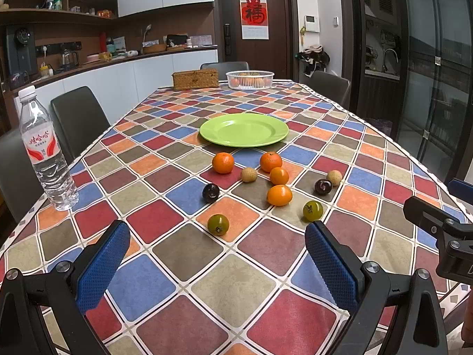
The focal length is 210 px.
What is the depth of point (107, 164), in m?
0.44
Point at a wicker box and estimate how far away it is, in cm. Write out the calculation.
Location: (201, 78)
Edge pixels: (173, 81), (218, 77)
Size in the image = √((218 - 173)² + (81 - 77)²) = 45 px
Real size ≈ 24.5 cm
Distance = focal length × real size / size in the image = 210 × 24.5 / 45 = 114.3 cm
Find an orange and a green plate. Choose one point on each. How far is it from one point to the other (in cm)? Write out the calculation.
Orange: pixel (222, 162), depth ≈ 36.4 cm
Green plate: pixel (238, 129), depth ≈ 54.3 cm
Gap across the image ≈ 9.4 cm
Depth gap = 54.3 - 36.4 = 17.9 cm
Total distance = √(gap across the image² + depth gap²) = √(9.4² + 17.9²) = 20.2 cm
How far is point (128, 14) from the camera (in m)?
1.66
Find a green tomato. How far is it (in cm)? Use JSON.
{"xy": [313, 211], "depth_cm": 25.2}
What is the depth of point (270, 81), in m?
1.03
